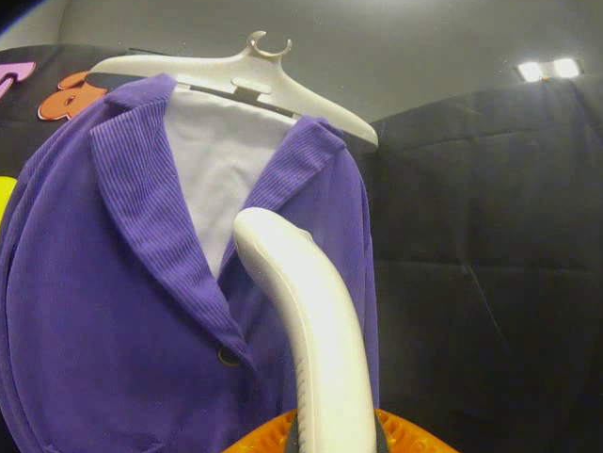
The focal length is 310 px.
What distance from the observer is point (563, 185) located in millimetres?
480

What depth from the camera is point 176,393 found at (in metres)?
0.193

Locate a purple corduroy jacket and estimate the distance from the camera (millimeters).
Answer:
[102,331], 182 millimeters

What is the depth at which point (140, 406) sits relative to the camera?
179 millimetres

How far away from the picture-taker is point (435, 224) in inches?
28.71

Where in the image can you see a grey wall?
[385, 22]

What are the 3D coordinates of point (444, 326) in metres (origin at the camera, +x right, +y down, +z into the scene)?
(0.323, 0.251, 0.607)

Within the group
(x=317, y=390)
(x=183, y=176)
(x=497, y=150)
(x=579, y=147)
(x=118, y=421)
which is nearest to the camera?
(x=317, y=390)

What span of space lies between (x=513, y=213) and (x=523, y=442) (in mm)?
580

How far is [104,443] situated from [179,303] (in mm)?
161

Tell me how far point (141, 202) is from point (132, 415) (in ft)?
0.622

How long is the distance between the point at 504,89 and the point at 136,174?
0.945 m

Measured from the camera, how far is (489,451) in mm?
391

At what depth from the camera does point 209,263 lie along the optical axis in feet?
0.791

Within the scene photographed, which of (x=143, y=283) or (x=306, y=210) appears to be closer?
(x=143, y=283)

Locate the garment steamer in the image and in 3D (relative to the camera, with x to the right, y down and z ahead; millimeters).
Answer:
[320,350], at (7, 55, 111)

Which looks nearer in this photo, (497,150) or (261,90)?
(261,90)

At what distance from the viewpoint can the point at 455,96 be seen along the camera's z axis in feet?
2.721

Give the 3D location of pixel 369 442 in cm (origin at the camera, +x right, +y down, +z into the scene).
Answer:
(2.2, 8.7, 8.2)

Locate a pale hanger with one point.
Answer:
(252, 72)

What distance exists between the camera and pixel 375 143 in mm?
423
